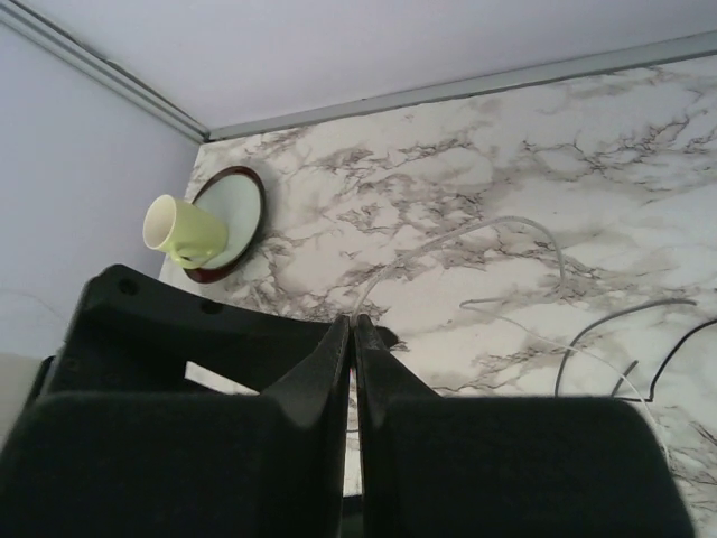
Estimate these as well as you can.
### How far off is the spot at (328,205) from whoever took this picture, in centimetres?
62.4 cm

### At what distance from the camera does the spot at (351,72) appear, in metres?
0.616 m

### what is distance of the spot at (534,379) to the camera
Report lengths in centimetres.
40.9 cm

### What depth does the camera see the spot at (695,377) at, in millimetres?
344 mm

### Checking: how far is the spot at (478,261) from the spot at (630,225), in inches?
5.7 in

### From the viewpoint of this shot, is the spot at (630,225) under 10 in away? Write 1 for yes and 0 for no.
0

